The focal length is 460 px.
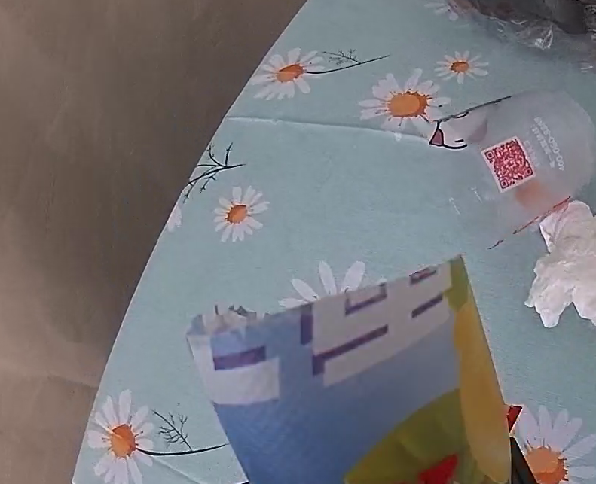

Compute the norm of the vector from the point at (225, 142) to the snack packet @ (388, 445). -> About 312mm.
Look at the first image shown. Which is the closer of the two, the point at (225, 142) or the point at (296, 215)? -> The point at (296, 215).
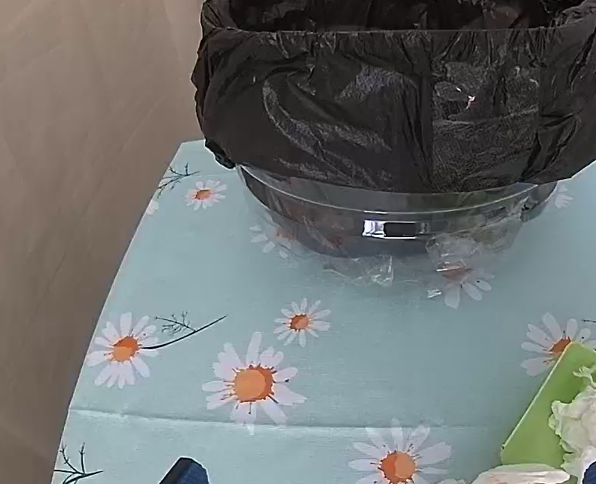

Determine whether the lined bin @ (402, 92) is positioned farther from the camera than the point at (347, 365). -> No.
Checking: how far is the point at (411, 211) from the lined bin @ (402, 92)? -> About 70mm.
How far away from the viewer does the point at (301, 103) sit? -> About 197mm.
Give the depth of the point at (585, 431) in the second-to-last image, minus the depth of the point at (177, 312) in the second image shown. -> -158mm.
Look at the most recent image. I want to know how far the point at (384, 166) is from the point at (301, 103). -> About 47mm.
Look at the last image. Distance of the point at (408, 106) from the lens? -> About 185mm.
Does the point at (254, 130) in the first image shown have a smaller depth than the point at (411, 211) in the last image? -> No.
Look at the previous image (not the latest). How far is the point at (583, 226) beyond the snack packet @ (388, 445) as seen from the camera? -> About 133mm.
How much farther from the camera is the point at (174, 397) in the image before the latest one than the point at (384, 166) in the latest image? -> 55mm.
